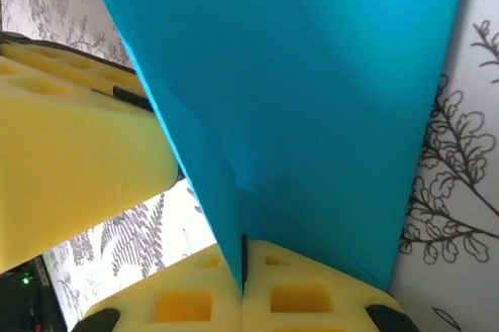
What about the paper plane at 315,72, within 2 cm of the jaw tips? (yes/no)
No

